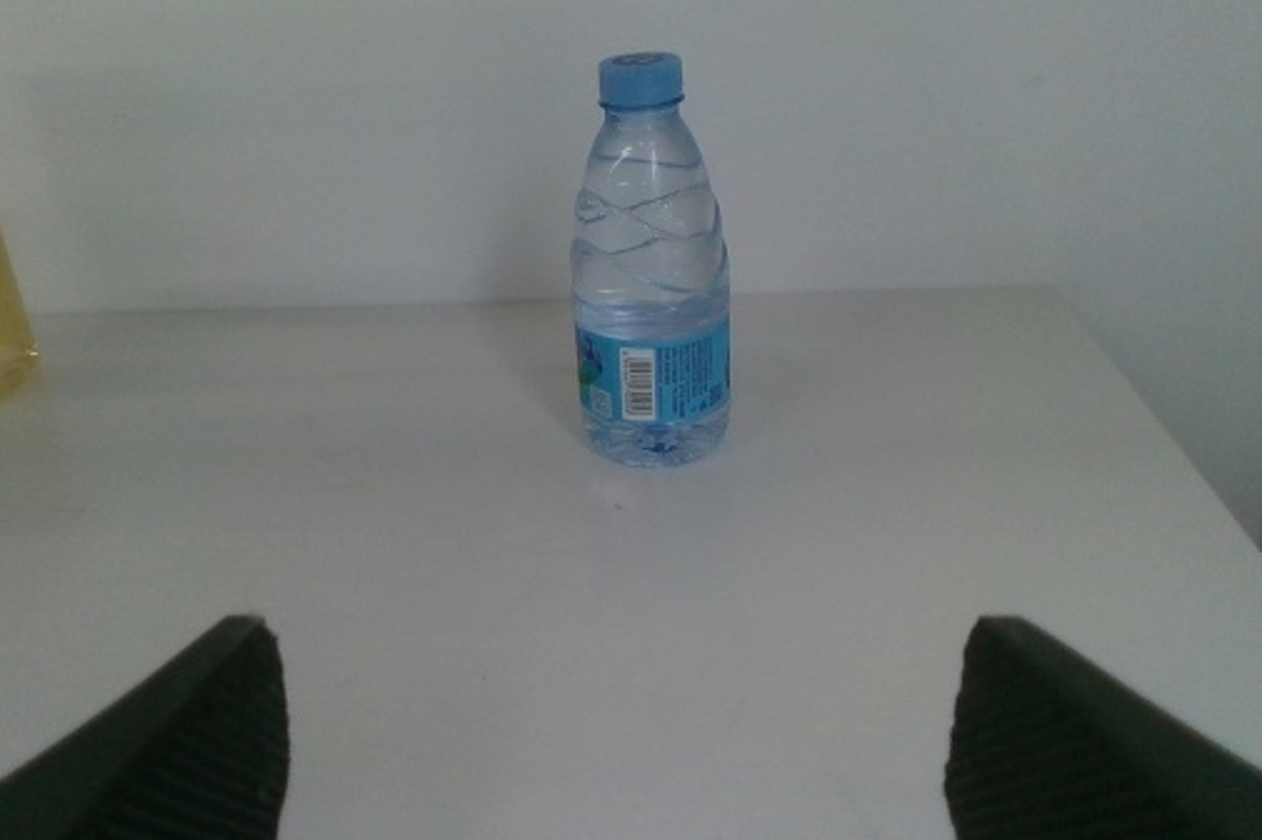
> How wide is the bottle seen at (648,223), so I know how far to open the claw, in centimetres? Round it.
Somewhere near 6 centimetres.
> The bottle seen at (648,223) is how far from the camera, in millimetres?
Maybe 445 millimetres.
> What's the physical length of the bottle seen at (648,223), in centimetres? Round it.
17 centimetres or so.
